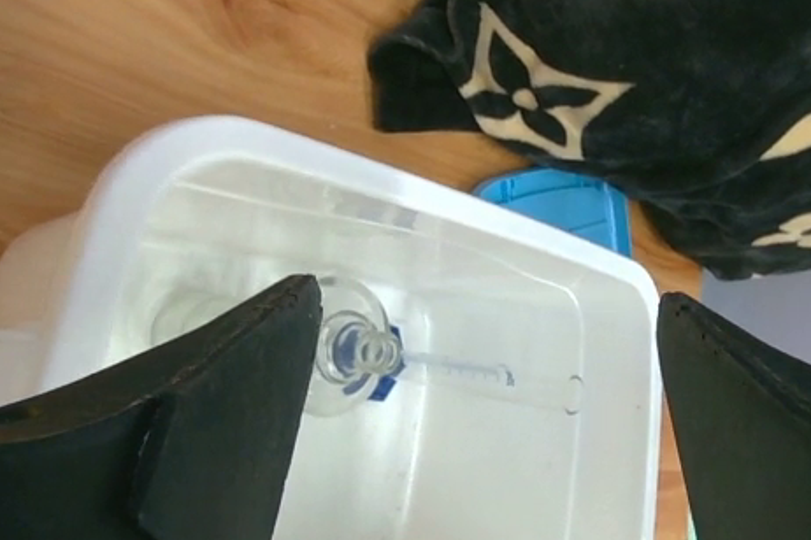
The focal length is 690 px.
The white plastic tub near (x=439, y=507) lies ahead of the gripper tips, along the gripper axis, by 6.5 cm.
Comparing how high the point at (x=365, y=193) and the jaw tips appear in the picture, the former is higher.
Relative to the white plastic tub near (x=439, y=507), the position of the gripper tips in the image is higher.
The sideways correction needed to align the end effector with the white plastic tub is 3.4 cm left.
